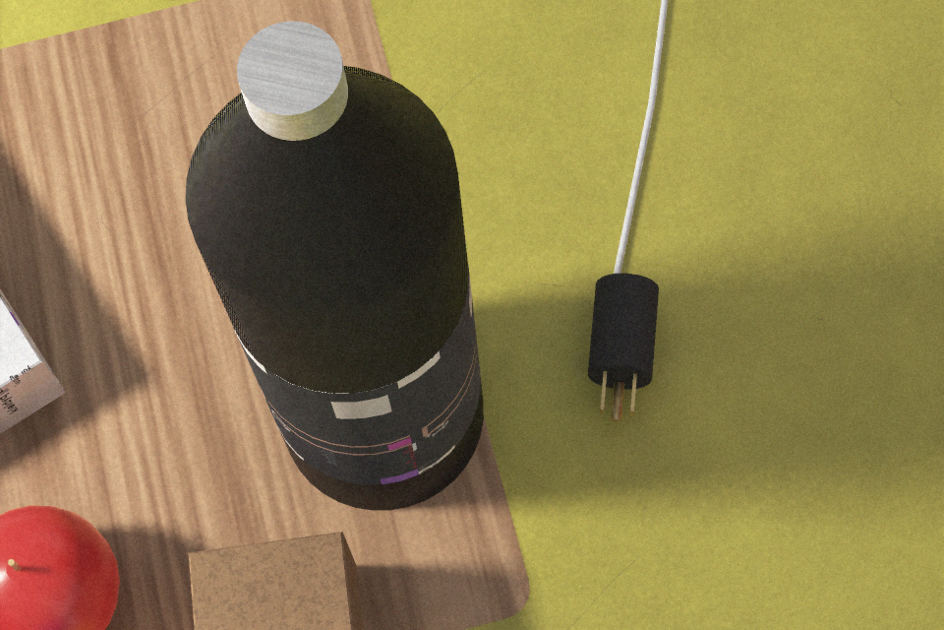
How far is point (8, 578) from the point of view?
0.741m

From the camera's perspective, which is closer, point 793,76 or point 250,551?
point 250,551

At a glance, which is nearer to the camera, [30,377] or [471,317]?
[471,317]

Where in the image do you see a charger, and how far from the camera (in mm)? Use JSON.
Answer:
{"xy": [622, 337], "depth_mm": 798}

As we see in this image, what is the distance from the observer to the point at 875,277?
32.94 inches

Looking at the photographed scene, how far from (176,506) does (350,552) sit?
0.087 meters

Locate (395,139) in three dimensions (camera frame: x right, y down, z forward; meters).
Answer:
(-0.023, -0.053, 0.575)

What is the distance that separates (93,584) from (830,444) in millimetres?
314

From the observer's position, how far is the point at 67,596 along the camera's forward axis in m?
0.743

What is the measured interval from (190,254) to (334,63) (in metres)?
0.336

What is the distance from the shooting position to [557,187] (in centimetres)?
85.9

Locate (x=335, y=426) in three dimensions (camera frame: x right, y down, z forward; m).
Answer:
(-0.050, 0.041, 0.700)

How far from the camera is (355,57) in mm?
887

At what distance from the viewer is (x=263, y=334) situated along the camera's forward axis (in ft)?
2.050

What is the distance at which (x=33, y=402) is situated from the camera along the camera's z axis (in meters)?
0.820

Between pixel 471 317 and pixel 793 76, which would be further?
pixel 793 76

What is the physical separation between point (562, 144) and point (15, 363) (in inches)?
10.39

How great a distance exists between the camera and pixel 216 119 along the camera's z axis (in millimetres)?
603
